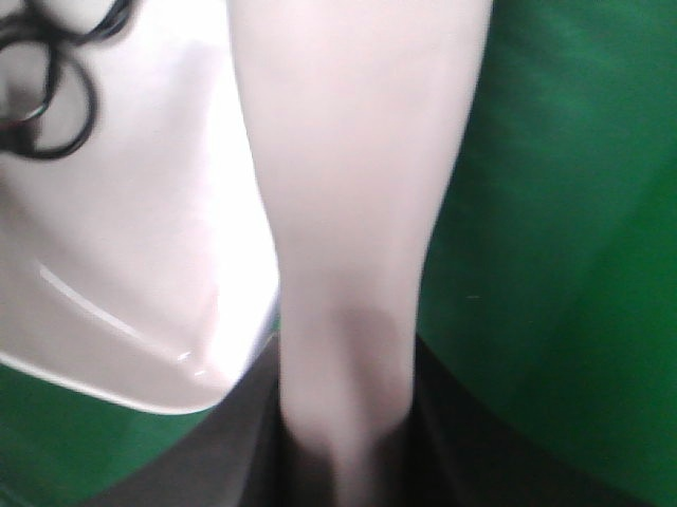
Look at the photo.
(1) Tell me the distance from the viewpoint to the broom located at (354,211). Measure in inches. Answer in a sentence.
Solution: Seen from the camera, the broom located at (354,211) lies at a depth of 3.3 in.
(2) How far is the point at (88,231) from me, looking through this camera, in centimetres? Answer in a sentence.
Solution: The camera is separated from the point at (88,231) by 23.9 cm.
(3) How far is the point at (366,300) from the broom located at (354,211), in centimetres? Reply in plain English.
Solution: Straight-line distance, the point at (366,300) to the broom located at (354,211): 1.6 cm.
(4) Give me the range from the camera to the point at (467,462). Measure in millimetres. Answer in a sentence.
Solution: Relative to the camera, the point at (467,462) sits at a depth of 67 mm.
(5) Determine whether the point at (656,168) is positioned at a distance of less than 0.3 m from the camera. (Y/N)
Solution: Y
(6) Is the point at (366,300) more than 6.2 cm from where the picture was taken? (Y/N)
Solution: Y
